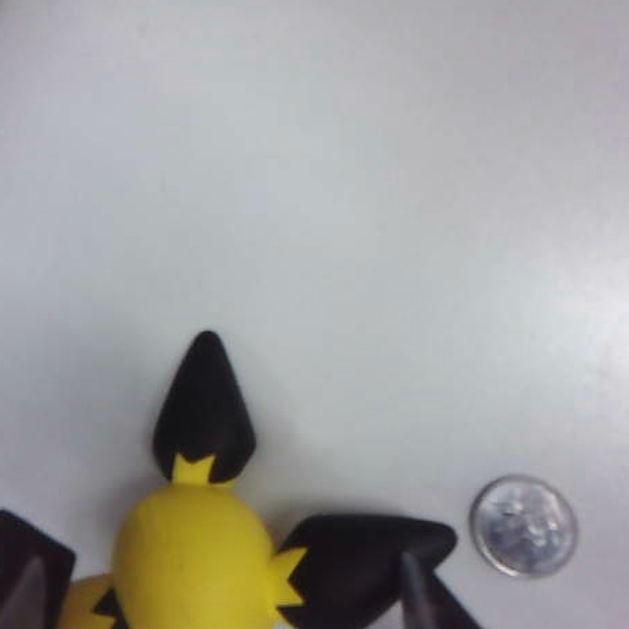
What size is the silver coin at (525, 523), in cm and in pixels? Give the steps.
Real size: about 1.8 cm
Endpoints: (496, 568), (550, 486)
Apparent size = sqrt((550 - 496)^2 + (568 - 486)^2) = 98 px
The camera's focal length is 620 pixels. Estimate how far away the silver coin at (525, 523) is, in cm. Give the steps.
Distance from the camera = focal length * real size / apparent size = 620 * 1.8 / 98 = 11.4 cm
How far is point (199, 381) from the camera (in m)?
0.12
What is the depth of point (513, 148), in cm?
12.4
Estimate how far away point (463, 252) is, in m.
0.12
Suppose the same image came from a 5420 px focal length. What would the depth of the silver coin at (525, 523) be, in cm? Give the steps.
Distance from the camera = focal length * real size / apparent size = 5420 * 1.8 / 98 = 99.6 cm
